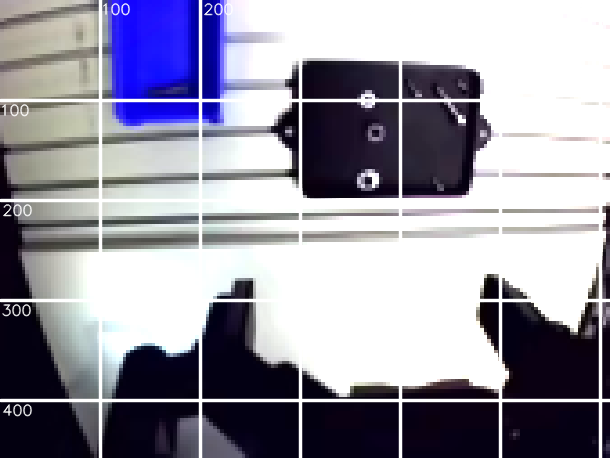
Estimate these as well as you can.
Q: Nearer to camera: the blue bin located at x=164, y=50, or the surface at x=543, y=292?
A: blue bin located at x=164, y=50
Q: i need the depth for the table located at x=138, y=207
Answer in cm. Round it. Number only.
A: 52
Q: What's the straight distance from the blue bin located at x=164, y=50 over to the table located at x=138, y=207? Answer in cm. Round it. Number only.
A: 18
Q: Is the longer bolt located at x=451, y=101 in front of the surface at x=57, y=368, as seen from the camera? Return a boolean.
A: True
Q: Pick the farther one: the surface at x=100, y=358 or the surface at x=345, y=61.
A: surface at x=100, y=358
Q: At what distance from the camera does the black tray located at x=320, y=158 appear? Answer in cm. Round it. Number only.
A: 50
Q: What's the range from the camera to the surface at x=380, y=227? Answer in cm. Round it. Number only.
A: 55
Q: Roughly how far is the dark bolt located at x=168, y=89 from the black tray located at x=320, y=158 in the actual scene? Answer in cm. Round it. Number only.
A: 18
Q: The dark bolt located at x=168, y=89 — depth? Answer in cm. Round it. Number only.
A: 46
